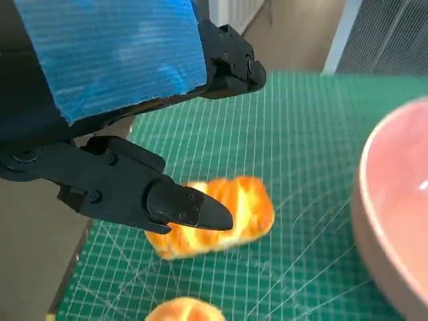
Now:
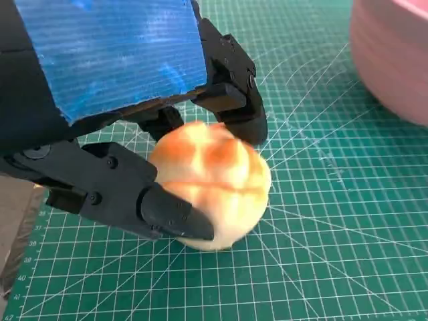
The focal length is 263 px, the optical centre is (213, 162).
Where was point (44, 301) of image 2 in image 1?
out of view
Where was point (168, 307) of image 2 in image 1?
out of view
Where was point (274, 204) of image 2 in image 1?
out of view
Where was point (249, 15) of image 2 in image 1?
[274, 123]
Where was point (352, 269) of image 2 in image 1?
out of view
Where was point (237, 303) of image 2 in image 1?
out of view
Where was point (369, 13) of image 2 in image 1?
[364, 225]
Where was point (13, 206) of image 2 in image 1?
out of view
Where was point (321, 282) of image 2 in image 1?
out of view
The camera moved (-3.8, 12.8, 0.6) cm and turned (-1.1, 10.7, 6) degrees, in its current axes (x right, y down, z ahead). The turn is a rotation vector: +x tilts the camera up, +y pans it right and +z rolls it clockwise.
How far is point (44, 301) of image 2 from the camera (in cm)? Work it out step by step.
Same point in image 1: out of view, so can't triangulate
Depth by eye ≈ 14.2 cm
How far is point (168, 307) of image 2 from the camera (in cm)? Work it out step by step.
Same point in image 1: out of view, so can't triangulate
Depth by eye ≈ 14.3 cm
